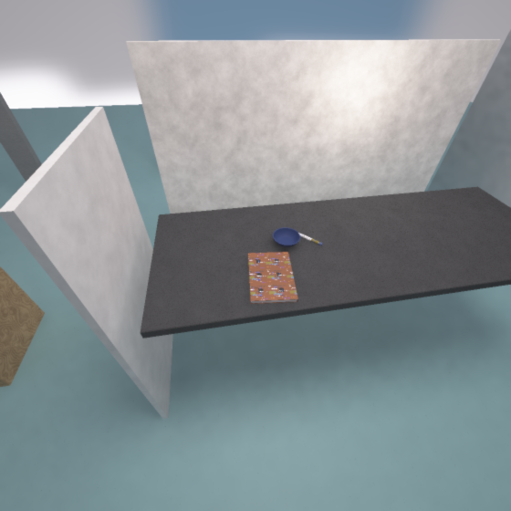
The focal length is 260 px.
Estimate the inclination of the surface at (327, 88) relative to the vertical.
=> About 0°.
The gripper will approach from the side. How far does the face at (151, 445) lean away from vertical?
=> About 90°.
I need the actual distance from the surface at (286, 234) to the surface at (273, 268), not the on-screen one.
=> About 17.8 centimetres.
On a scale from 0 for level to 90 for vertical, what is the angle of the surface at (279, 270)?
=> About 0°.
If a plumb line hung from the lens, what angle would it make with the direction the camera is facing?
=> About 46°.
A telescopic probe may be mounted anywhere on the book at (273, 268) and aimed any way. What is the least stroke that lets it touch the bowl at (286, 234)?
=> About 2.0 centimetres.
